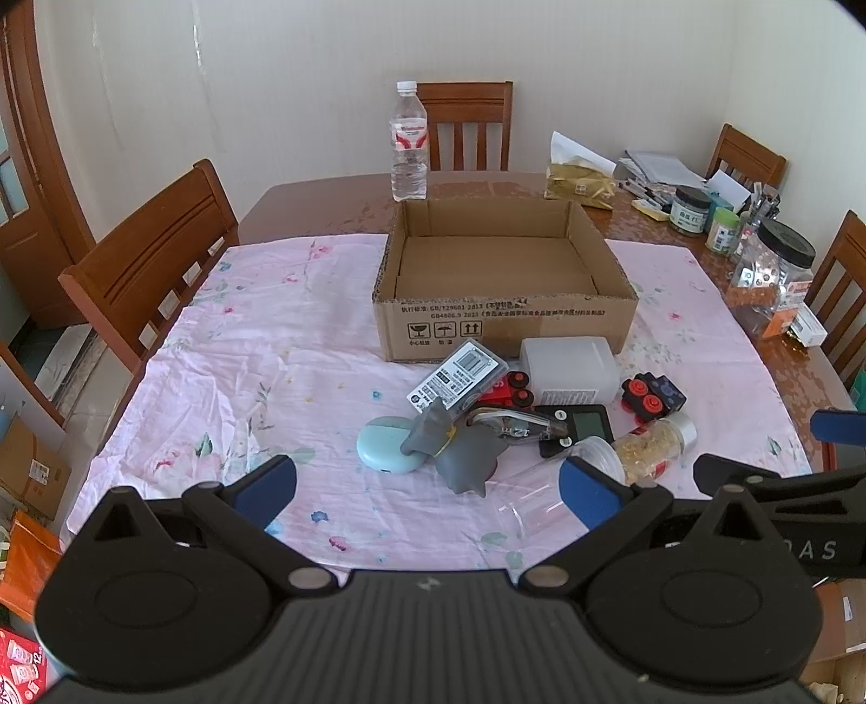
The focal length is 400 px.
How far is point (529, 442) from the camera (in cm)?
33.1
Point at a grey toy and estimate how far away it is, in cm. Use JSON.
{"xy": [464, 450], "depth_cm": 28.9}
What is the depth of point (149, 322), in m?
0.525
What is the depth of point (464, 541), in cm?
27.7
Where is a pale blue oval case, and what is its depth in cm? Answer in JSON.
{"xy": [380, 438], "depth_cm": 31.8}
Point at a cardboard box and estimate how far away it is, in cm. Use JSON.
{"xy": [497, 272], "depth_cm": 49.0}
